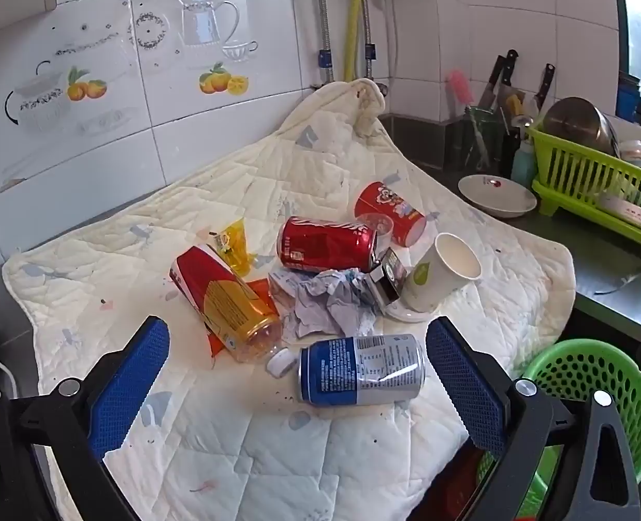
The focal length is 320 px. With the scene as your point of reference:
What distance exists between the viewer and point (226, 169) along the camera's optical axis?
1.732 feet

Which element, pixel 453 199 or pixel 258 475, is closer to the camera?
pixel 258 475

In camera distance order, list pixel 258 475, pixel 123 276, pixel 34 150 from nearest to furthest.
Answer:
1. pixel 258 475
2. pixel 34 150
3. pixel 123 276

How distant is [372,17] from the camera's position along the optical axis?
0.626 m

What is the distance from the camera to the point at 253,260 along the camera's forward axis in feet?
1.633

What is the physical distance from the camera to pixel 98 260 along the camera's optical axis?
1.384ft

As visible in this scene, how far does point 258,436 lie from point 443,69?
2.783 ft

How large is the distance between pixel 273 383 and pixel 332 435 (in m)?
0.087

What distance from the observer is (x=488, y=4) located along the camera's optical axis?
0.602 meters

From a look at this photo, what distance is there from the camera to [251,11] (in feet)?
1.463

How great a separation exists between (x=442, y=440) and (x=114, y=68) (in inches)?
24.92

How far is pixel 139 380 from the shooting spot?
3.33 inches

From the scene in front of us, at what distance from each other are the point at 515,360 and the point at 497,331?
86mm

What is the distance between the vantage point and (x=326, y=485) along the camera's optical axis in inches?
9.14

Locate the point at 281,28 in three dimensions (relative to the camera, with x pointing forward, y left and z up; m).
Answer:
(0.504, 0.069, 0.452)

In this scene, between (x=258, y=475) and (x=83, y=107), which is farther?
(x=83, y=107)

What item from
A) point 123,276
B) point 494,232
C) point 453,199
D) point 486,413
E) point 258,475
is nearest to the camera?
point 486,413

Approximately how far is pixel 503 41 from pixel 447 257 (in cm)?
78.0

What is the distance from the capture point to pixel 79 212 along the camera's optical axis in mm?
398

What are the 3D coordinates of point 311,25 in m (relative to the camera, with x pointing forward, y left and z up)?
(0.543, 0.011, 0.493)

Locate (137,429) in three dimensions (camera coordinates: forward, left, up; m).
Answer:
(0.263, 0.187, -0.185)

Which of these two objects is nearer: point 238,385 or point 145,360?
point 145,360

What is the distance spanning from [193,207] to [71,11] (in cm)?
39.8
